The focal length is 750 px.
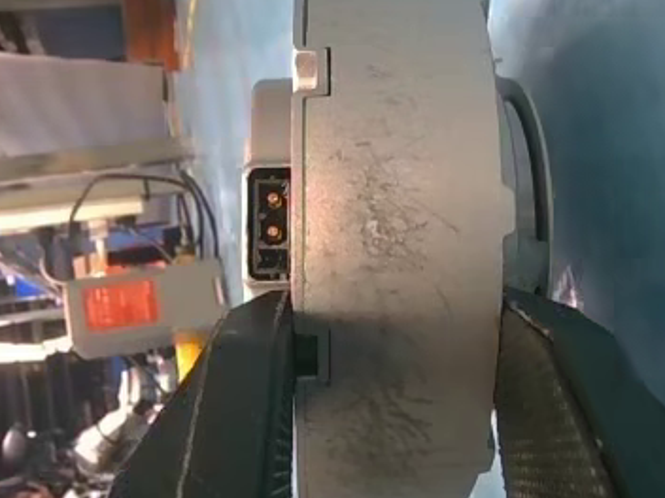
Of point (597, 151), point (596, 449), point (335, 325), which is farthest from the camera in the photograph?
point (597, 151)

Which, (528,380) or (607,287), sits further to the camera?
(607,287)

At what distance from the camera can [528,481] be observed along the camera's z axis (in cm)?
8.3

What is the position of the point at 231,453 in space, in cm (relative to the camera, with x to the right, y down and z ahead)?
(-0.9, 1.8, 6.7)

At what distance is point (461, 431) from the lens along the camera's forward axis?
0.310ft

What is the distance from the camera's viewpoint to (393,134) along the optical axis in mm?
91

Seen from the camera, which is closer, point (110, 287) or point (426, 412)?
point (426, 412)

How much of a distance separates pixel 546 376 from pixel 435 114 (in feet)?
0.11

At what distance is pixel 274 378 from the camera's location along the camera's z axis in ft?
0.24

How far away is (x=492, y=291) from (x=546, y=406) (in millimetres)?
17

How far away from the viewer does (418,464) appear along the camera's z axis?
0.10 m

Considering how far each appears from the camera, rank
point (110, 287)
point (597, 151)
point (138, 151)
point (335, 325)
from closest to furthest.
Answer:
1. point (335, 325)
2. point (597, 151)
3. point (110, 287)
4. point (138, 151)

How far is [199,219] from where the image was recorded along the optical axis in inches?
33.79

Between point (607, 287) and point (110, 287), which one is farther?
point (110, 287)

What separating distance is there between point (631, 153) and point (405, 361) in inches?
2.60

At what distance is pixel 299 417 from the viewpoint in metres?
0.09

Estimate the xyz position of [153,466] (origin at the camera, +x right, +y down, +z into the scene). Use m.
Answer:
(-0.016, 0.020, 0.067)

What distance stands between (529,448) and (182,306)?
67.0 cm

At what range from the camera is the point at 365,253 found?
0.09 metres

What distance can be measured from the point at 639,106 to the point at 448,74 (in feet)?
0.17

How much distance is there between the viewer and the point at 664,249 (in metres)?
0.13

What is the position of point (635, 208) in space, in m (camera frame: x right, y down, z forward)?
(0.053, -0.007, 0.132)
